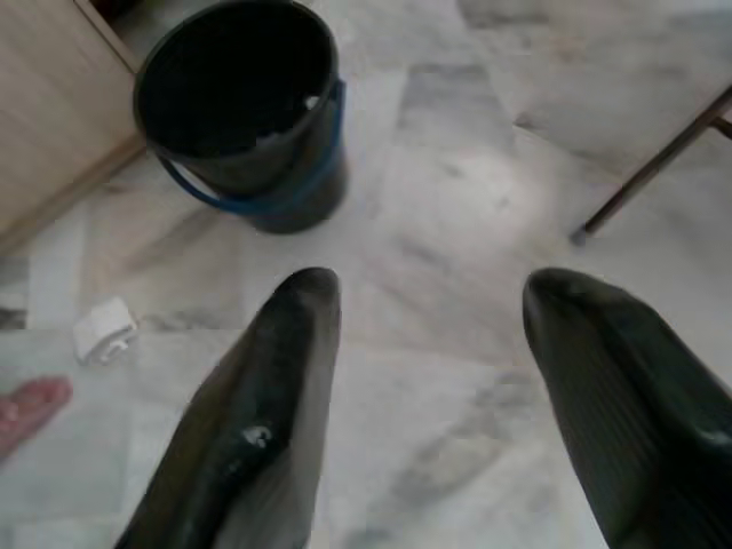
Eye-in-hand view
the crumpled white scrap seen at column 106, row 329 distance from lens	31.4 inches
the spot at column 448, row 130 distance from lens	33.8 inches
the spot at column 553, row 77 distance from lens	34.2 inches
the spot at column 514, row 50 distance from lens	35.3 inches
the spot at column 469, row 384 distance from lens	27.3 inches
the spot at column 28, row 70 distance from lens	26.2 inches
real distance the spot at column 514, row 50 to the crumpled white scrap seen at column 106, row 329	35.8 inches
the spot at column 415, row 276 depth (from camera)	30.4 inches
